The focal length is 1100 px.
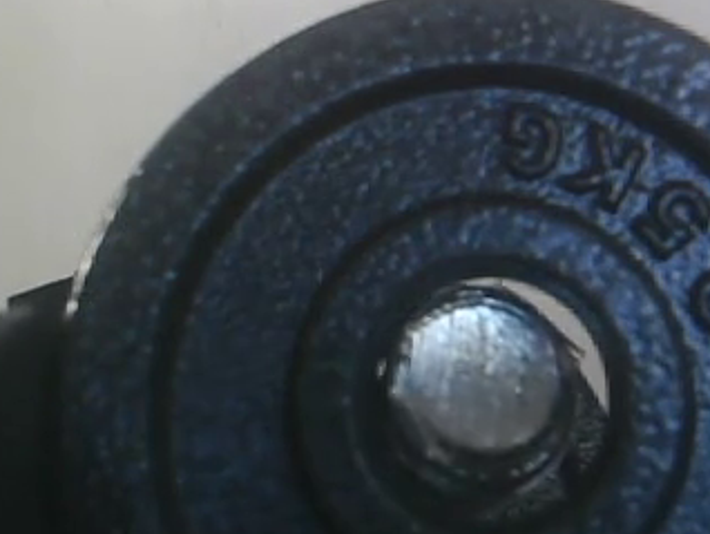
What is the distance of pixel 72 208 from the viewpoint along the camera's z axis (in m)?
0.629

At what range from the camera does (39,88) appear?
0.637m

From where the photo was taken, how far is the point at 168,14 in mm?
469

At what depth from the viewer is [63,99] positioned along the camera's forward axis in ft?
1.982

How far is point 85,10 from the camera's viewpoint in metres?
0.549

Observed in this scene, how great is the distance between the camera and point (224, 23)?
427mm

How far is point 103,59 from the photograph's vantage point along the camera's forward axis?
544 millimetres

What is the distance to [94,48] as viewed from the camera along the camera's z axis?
0.550 meters
